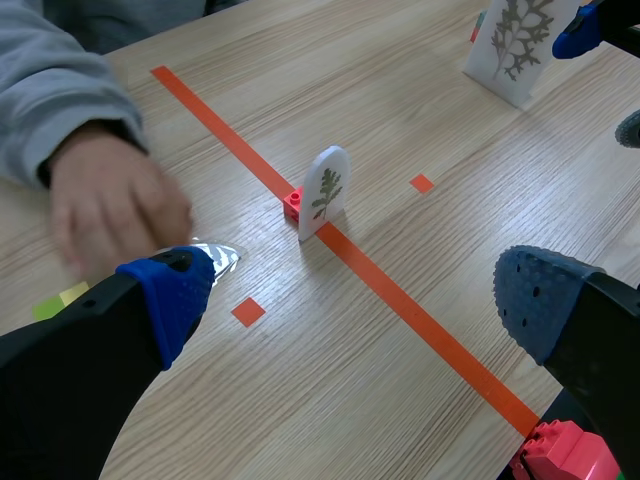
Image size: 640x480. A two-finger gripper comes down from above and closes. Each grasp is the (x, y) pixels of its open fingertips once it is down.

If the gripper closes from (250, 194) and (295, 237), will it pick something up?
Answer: No

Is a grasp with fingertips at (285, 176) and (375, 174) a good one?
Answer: Yes

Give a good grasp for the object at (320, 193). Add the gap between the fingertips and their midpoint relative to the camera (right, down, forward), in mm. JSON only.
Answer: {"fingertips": [[303, 162], [347, 200]], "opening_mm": 52, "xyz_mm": [1, -54, 316]}

